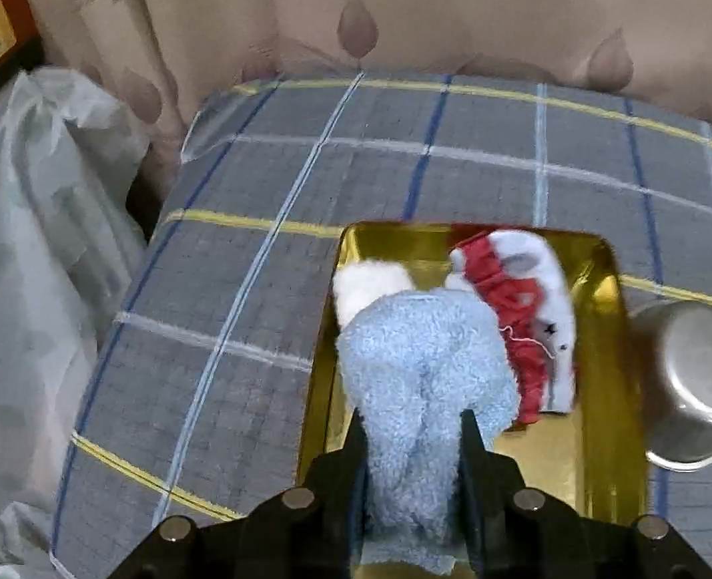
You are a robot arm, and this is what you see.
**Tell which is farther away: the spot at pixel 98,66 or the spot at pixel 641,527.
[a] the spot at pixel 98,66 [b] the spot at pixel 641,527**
[a]

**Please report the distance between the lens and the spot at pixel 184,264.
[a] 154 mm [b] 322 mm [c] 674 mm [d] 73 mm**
[b]

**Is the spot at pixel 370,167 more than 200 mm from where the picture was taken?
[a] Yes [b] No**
[a]

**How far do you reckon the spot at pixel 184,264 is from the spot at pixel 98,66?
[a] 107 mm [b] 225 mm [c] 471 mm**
[c]

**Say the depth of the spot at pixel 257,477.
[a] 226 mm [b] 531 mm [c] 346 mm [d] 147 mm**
[a]

